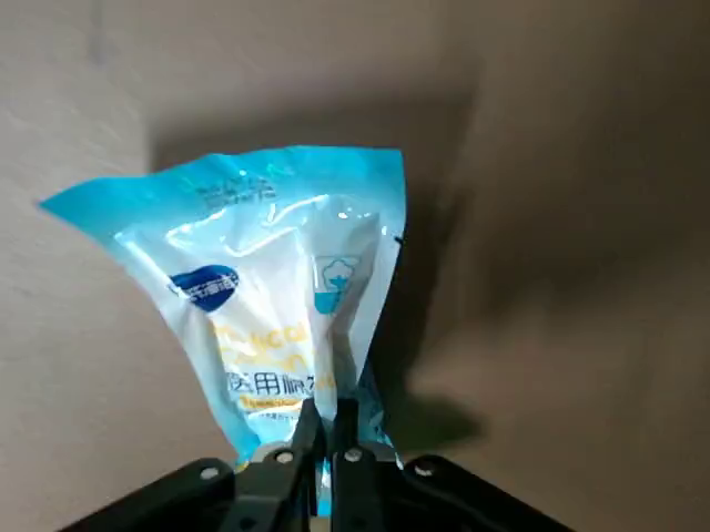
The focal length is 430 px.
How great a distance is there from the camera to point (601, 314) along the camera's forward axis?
0.498 ft

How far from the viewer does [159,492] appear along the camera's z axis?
95 millimetres

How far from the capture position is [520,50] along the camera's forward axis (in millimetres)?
108

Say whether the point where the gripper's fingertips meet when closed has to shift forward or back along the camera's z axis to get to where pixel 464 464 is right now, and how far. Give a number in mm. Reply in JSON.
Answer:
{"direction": "forward", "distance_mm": 45}

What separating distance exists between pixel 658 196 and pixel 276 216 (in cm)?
11.4

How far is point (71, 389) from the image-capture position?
0.603 ft

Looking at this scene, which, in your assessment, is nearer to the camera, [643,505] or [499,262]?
[499,262]

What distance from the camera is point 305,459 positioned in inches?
4.38

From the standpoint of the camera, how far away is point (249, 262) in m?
0.134

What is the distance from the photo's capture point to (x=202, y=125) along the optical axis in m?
0.122

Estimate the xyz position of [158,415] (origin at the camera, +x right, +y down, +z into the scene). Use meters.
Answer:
(-0.088, 0.066, 0.190)

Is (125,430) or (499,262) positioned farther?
(125,430)

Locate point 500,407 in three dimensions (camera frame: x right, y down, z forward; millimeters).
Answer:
(60, 58, 179)

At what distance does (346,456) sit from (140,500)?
0.047 m

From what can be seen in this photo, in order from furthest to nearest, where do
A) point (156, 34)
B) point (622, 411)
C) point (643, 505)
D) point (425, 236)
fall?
1. point (643, 505)
2. point (622, 411)
3. point (425, 236)
4. point (156, 34)

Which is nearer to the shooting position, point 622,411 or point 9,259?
point 9,259

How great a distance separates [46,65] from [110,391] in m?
0.130

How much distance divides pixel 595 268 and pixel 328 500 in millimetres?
116

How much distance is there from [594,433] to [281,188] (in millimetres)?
169

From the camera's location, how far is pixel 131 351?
170mm

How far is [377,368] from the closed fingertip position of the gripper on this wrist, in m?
0.027

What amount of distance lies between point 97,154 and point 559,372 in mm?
179

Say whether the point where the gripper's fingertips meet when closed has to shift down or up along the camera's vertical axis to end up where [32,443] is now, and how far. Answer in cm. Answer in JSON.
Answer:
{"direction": "down", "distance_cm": 3.0}

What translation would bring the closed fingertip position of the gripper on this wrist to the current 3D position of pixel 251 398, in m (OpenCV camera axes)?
(-0.031, -0.005, 0.006)

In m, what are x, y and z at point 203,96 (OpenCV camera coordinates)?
(-0.042, -0.047, 0.118)

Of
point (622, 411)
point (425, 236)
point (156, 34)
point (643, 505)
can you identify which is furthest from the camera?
point (643, 505)

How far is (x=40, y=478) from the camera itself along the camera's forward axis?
221 millimetres
